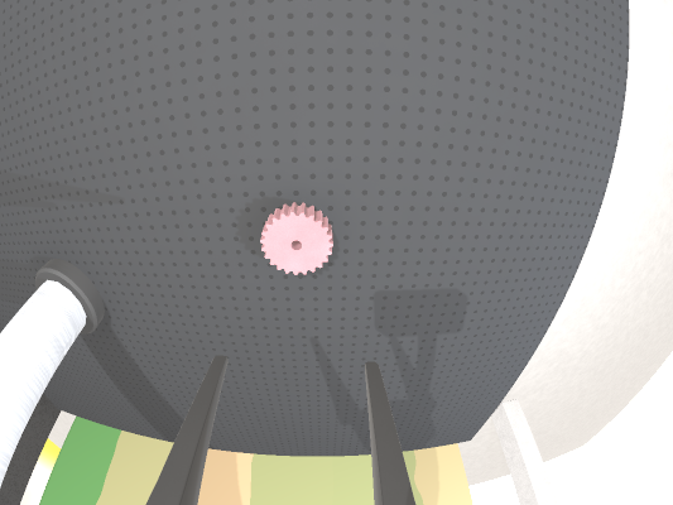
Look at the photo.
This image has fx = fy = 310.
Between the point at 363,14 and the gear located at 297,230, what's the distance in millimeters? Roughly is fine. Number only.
146
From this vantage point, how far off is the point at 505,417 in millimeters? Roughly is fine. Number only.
1792
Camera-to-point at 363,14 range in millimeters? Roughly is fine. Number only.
147
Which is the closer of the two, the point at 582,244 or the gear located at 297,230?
gear located at 297,230
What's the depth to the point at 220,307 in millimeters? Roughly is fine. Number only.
260
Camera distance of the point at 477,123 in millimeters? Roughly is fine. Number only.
186
